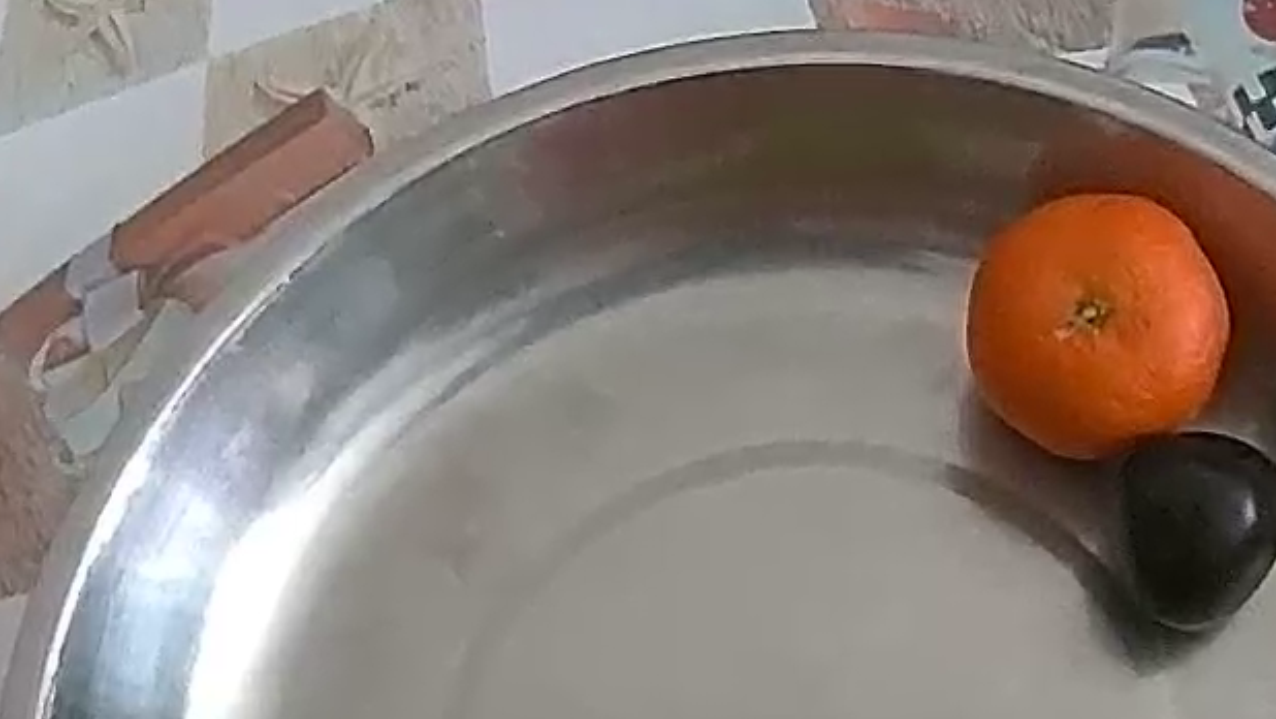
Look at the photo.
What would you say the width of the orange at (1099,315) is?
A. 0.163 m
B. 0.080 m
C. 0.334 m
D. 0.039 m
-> D
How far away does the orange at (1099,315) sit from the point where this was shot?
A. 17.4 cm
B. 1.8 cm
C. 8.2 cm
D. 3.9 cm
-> A
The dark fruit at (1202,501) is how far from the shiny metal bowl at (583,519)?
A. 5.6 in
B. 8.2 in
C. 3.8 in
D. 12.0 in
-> C
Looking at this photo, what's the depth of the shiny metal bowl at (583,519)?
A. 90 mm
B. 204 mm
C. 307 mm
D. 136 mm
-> B
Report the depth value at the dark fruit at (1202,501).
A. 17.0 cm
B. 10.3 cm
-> A
